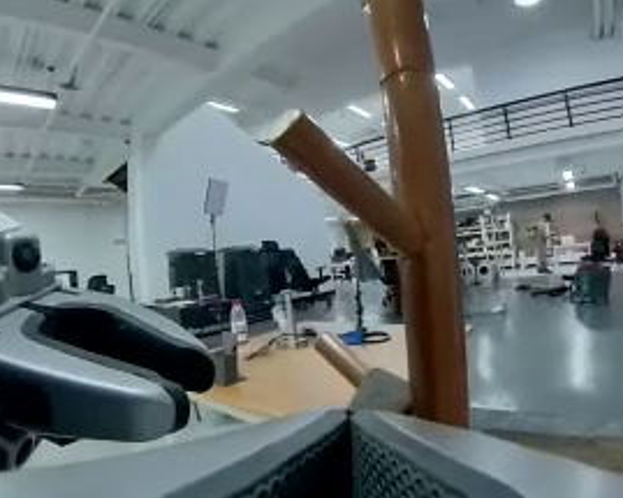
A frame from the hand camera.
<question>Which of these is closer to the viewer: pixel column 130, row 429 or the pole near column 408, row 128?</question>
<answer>pixel column 130, row 429</answer>
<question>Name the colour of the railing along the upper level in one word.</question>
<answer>Black</answer>
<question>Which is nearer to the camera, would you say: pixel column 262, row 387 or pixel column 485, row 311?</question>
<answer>pixel column 262, row 387</answer>
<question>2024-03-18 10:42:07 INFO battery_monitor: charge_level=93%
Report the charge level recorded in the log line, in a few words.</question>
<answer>93%</answer>
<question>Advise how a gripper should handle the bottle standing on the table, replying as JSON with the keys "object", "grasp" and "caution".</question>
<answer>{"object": "bottle", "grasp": "close the jaws gently around the middle of its body and keep it upright", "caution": "avoid squeezing hard or knocking over nearby items"}</answer>
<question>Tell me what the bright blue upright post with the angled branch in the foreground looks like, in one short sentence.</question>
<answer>The upright post is brown rather than blue, with a glossy surface and a branch angling up to the left.</answer>
